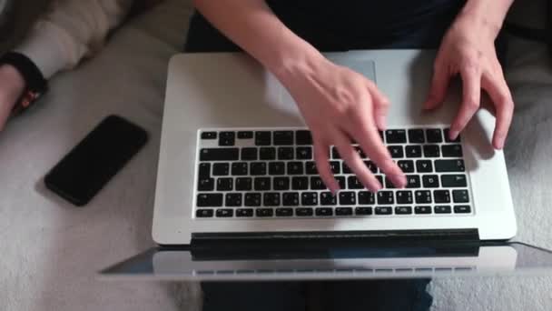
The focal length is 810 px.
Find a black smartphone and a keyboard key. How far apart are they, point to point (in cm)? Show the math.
Black smartphone: at (95, 160), depth ≈ 89.6 cm
Keyboard key: at (219, 155), depth ≈ 82.2 cm
Offset in the image plane ≈ 14.2 cm
Depth offset = 89.6 - 82.2 = 7.4 cm
Distance = √(offset in the image plane² + depth offset²) = √(14.2² + 7.4²) = 16.0 cm
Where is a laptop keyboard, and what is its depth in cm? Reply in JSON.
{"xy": [300, 185], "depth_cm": 80.6}
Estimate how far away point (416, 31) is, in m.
0.896
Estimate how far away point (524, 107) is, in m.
0.904
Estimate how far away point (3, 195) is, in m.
0.897
